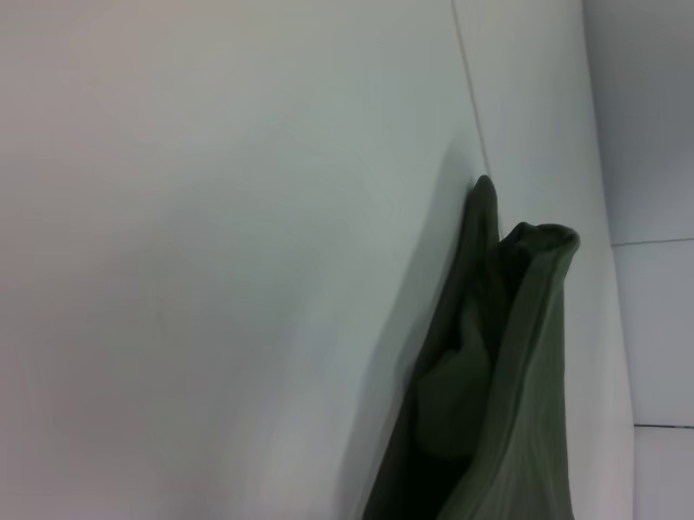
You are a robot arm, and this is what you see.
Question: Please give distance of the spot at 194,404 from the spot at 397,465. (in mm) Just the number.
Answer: 103

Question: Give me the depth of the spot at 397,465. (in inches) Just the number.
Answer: 8.5

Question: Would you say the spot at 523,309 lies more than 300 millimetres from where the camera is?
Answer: no

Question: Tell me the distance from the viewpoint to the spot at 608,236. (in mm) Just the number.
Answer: 940

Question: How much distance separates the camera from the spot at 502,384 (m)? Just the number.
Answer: 0.234

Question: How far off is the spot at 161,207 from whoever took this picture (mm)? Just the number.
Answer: 129

